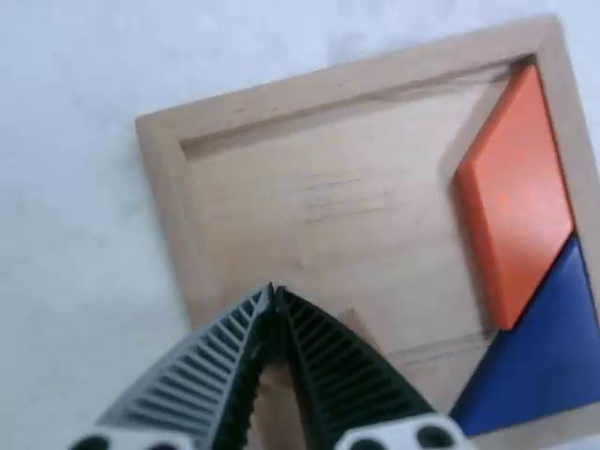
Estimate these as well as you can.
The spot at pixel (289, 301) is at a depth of 11.5 cm.
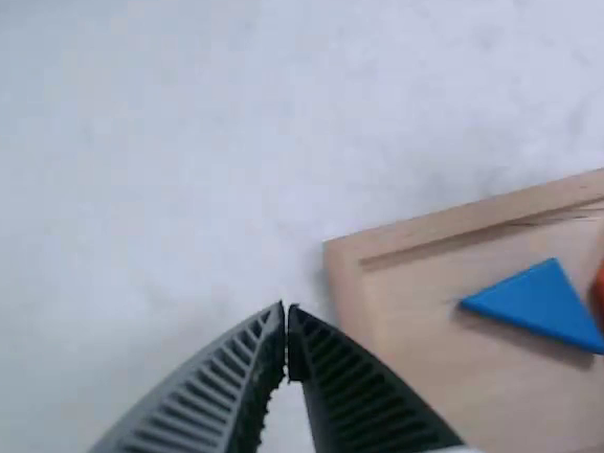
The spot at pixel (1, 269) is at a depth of 17.9 cm.
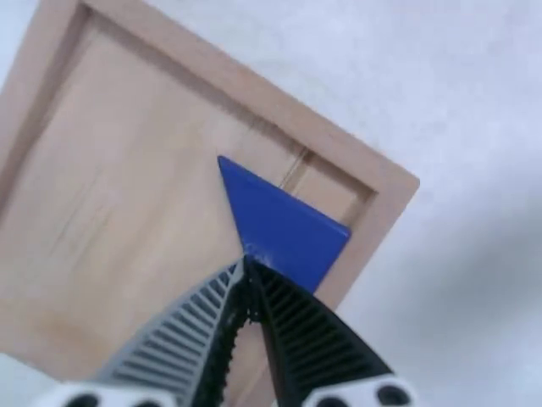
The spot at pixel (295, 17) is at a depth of 11.4 cm.
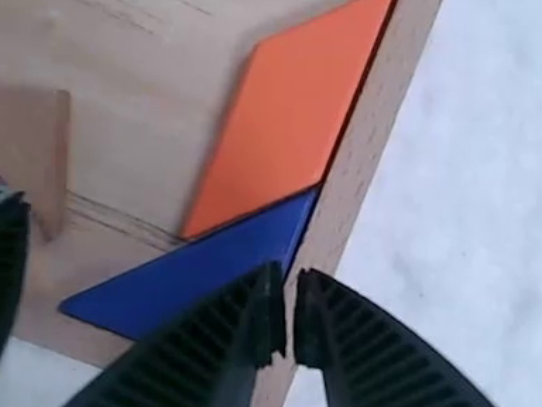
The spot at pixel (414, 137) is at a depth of 15.4 cm.
